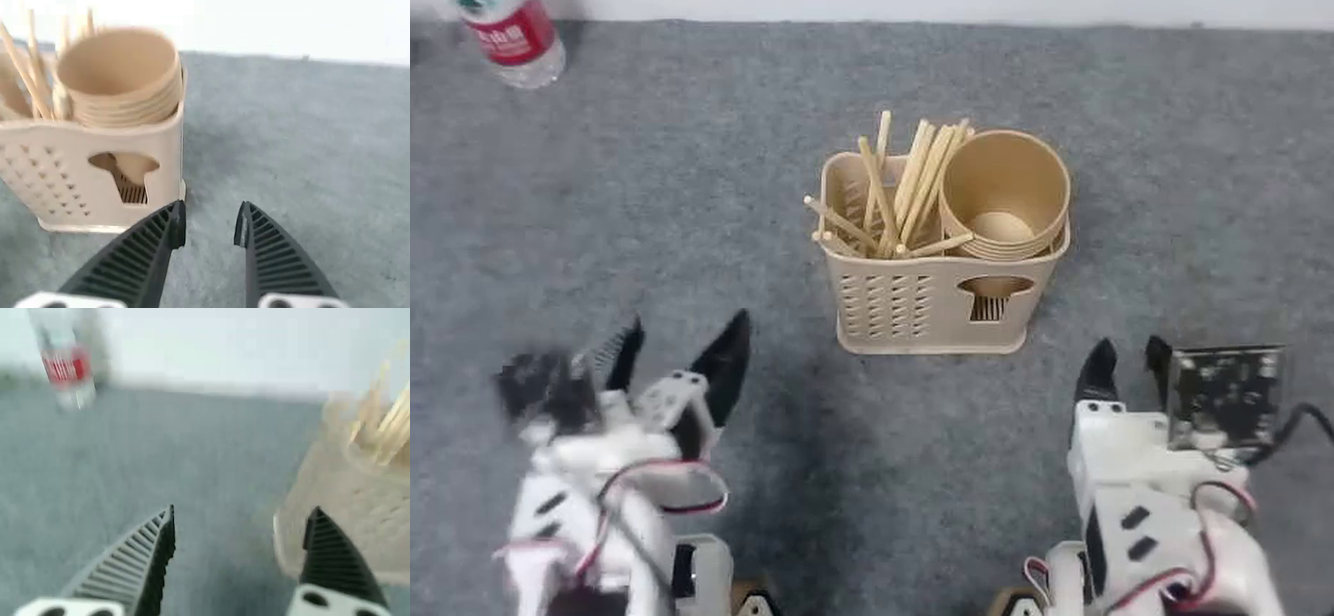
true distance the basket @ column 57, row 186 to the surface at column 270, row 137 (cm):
24.5
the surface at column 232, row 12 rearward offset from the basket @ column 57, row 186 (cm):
22.5
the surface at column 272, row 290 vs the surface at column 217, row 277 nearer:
surface at column 272, row 290
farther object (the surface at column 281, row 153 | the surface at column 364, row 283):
surface at column 281, row 153
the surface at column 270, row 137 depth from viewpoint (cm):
37.4
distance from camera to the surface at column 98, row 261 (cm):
9.0
